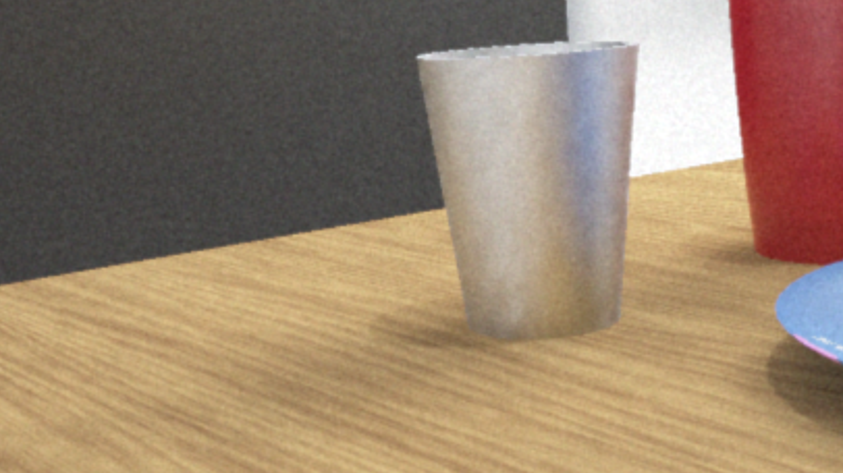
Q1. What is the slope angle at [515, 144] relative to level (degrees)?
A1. 83°

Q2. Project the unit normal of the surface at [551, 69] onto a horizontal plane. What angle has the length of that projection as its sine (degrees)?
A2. 83°

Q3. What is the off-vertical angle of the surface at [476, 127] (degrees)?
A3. 7°

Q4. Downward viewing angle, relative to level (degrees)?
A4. 10°

